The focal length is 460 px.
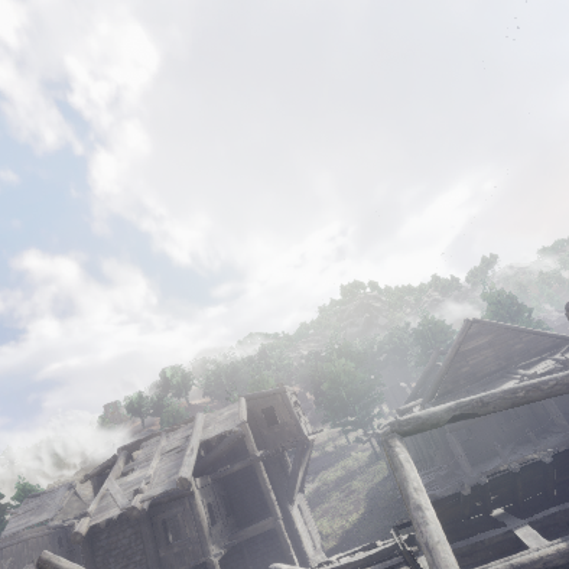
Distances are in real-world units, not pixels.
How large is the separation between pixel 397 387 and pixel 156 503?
173ft

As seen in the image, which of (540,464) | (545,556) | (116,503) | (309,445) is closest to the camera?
(545,556)

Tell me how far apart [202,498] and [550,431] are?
625 inches

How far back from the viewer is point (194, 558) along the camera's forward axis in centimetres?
1914

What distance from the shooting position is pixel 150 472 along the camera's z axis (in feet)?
70.8

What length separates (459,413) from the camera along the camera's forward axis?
416 inches

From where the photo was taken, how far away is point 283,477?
2588 cm

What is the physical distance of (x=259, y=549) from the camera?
23.1 metres

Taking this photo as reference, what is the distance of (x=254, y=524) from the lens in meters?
21.4

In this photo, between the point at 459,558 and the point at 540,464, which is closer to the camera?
the point at 459,558

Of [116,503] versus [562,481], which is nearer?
[562,481]

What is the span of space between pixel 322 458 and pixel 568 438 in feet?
116

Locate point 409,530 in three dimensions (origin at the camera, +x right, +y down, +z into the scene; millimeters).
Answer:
(6408, 12691, 24681)

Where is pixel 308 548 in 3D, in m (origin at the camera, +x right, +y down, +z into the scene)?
(1.14, 13.00, 23.57)

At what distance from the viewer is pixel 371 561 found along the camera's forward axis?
13977 millimetres

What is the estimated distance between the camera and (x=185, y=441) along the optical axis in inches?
916

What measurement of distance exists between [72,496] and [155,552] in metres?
33.4

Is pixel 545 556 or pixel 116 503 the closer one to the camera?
pixel 545 556

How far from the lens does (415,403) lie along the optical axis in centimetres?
2867

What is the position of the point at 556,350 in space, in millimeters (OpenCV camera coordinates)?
(13722, 3309, 23806)

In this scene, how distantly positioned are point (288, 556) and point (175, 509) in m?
5.41

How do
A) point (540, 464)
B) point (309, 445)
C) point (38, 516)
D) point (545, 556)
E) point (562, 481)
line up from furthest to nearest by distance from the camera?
point (38, 516)
point (309, 445)
point (562, 481)
point (540, 464)
point (545, 556)

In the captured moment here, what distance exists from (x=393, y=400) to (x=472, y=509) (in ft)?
201
